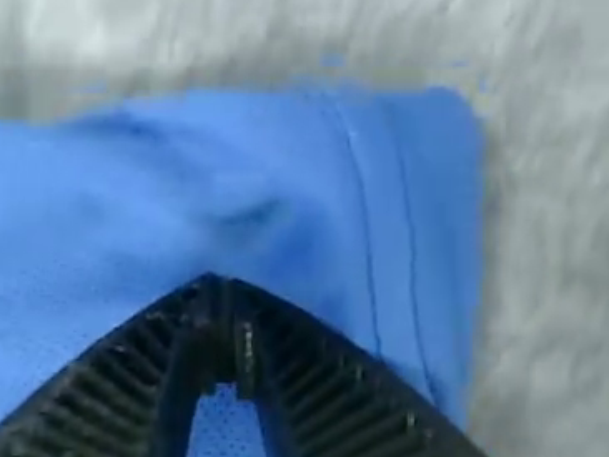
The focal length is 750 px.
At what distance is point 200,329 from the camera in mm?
117

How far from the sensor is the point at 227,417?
13.5 centimetres

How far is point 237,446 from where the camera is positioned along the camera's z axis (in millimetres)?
137

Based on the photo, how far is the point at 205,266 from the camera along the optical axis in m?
0.132

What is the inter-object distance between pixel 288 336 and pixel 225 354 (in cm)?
1.4

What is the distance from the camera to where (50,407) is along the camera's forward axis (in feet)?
0.315

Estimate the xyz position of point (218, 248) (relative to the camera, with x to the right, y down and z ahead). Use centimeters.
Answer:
(-1.5, 0.3, 13.1)

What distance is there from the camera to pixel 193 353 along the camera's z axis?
0.115 meters

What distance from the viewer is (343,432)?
0.317 feet

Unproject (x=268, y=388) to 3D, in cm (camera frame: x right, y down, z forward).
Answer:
(-0.5, 2.2, 10.8)

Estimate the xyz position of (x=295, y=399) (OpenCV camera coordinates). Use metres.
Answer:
(-0.001, 0.023, 0.102)

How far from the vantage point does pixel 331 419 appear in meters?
0.099

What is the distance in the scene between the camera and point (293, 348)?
11.1cm
